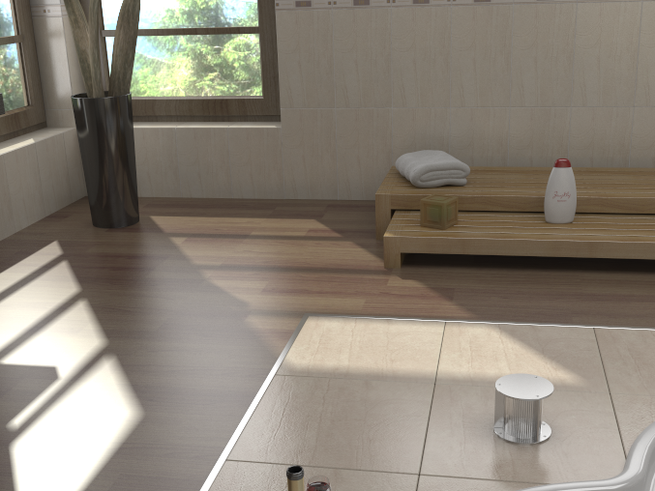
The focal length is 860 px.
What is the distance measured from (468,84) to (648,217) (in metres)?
1.22

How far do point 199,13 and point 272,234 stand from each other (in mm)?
1454

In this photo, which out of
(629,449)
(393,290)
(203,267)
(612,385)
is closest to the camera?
(629,449)

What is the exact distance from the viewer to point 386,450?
218 cm

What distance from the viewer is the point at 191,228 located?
14.0 feet

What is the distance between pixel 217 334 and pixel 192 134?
2084 mm

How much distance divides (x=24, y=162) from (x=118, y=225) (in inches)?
23.0

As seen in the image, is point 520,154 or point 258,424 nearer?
point 258,424

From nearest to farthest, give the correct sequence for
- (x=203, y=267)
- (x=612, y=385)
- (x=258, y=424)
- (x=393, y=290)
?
(x=258, y=424)
(x=612, y=385)
(x=393, y=290)
(x=203, y=267)

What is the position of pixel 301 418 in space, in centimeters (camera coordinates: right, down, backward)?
(-7, 48, -236)

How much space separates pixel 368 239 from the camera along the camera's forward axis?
3993mm

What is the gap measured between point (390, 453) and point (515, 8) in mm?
2809

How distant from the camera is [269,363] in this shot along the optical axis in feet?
8.90

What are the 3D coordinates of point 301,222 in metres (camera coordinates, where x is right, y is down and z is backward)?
(-0.13, -0.11, -4.31)

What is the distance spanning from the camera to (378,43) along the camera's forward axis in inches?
175

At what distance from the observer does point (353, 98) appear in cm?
455

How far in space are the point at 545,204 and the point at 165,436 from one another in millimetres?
2021

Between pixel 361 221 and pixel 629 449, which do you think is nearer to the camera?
pixel 629 449

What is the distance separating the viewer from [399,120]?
4.54 metres

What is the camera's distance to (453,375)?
2587 millimetres

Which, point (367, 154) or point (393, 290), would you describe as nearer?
point (393, 290)

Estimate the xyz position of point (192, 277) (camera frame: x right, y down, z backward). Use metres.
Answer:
(-0.56, 0.13, -3.55)

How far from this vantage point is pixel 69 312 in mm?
3207
